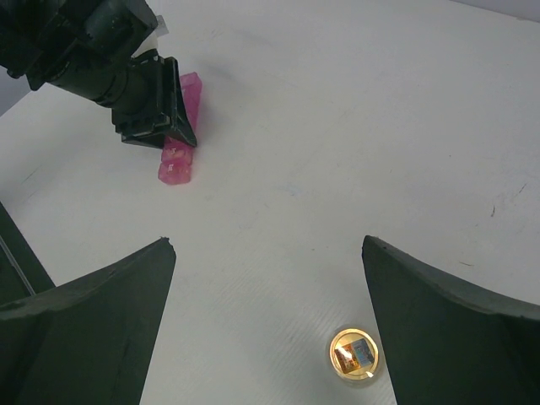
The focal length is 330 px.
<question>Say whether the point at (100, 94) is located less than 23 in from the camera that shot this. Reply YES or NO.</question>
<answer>YES</answer>
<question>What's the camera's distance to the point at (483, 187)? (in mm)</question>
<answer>Approx. 371 mm</answer>
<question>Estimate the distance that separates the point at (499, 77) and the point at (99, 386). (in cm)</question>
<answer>Approx. 54.0 cm</answer>
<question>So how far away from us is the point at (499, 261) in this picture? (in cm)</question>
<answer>Approx. 33.7 cm</answer>
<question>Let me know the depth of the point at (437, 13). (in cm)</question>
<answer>Approx. 50.2 cm</answer>
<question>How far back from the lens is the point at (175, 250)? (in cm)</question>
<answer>Approx. 42.7 cm</answer>
